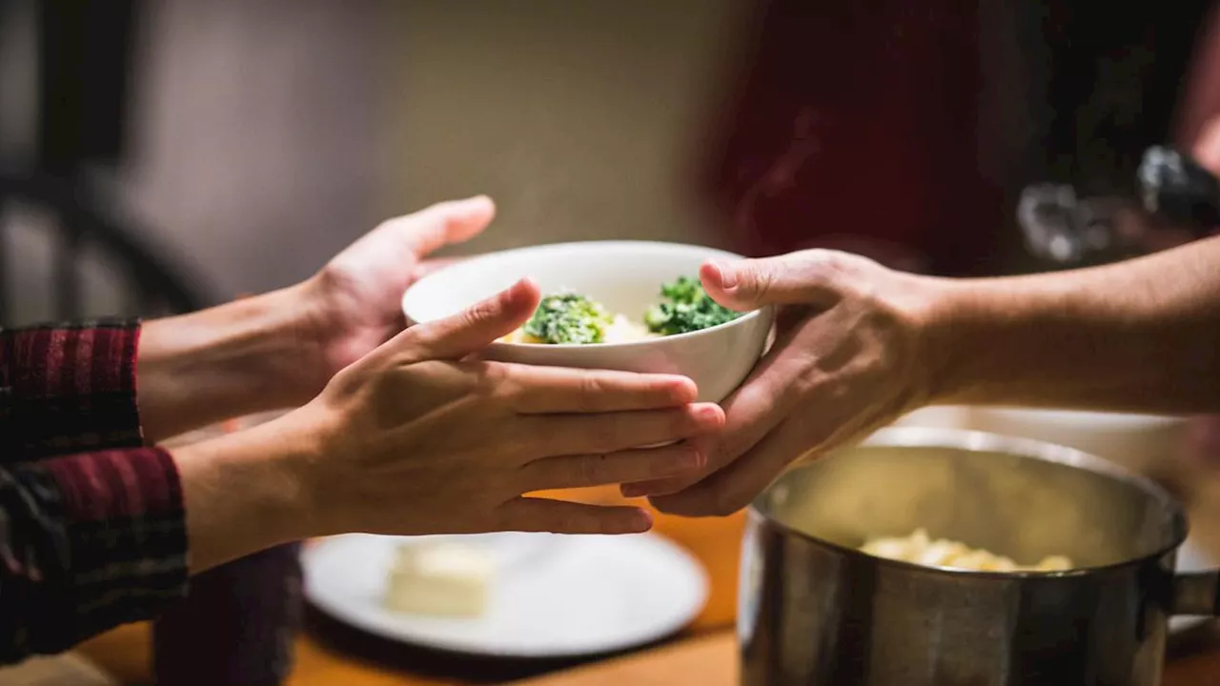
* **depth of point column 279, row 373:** 103.7 cm.
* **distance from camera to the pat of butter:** 113.5 cm.
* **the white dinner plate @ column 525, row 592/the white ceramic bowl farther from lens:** The white dinner plate.
